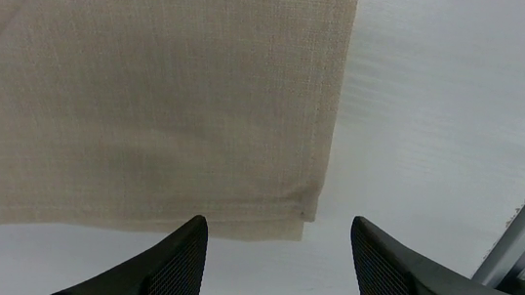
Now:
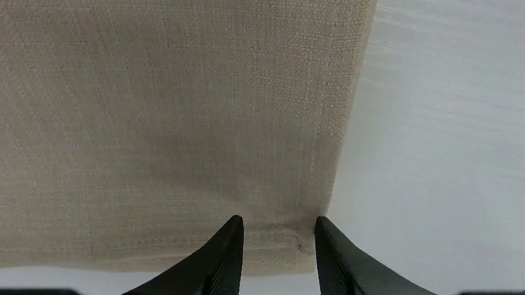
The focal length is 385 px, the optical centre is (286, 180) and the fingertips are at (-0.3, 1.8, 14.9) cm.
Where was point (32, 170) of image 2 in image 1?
[83, 139]
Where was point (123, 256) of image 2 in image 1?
[150, 218]
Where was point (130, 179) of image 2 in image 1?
[161, 151]
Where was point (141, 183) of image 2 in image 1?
[169, 155]
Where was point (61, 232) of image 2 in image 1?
[100, 194]
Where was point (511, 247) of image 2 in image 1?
[466, 224]
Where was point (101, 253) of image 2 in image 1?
[132, 214]
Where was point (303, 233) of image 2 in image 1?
[306, 203]
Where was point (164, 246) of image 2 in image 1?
[185, 212]
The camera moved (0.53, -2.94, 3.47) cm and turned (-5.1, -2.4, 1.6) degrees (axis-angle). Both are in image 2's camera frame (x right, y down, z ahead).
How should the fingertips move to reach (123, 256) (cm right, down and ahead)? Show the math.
Same point in image 1: (150, 218)
Lens distortion: small
With the camera's turn undone = (150, 218) rotated by (5.1, 2.4, -1.6) degrees = (169, 187)
Disparity in y = 187 - 256 = -69 px
Pixels from centre = 187 - 180 = 7 px
Depth = (focal length · move down - pixels from centre · move ahead) / disparity = (385 · (-2.94) - 7 · 3.47) / (-69) = (-1131.9 - 24.29) / (-69) = -1156.19 / (-69) = 16.8 cm
Right of the camera = (x - centre x) · depth / focal length = (123 - 286) · 16.8 / 385 = -7.1 cm
Down from the camera = (y - centre y) · depth / focal length = (256 - 180) · 16.8 / 385 = 3.3 cm
Offset = (right, down, depth) - fingertips = (-7.1, 3.3, 16.8) - (-0.3, 1.8, 14.9) = (-6.8, 1.5, 1.9) cm
Would closing now pinch that exact spot? no
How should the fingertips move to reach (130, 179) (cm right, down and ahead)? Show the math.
Same point in image 1: (161, 151)
Lens distortion: small
With the camera's turn undone = (161, 151) rotated by (5.1, 2.4, -1.6) degrees = (176, 120)
Disparity in y = 120 - 179 = -59 px
Pixels from centre = 120 - 180 = -60 px
Depth = (focal length · move down - pixels from centre · move ahead) / disparity = (385 · (-2.94) - (-60) · 3.47) / (-59) = (-1131.9 - (-208.2)) / (-59) = -923.7 / (-59) = 15.7 cm
Right of the camera = (x - centre x) · depth / focal length = (130 - 286) · 15.7 / 385 = -6.4 cm
Down from the camera = (y - centre y) · depth / focal length = (179 - 180) · 15.7 / 385 = 0.0 cm
Offset = (right, down, depth) - fingertips = (-6.4, 0.0, 15.7) - (-0.3, 1.8, 14.9) = (-6.1, -1.8, 0.8) cm
Would closing now pinch that exact spot? no
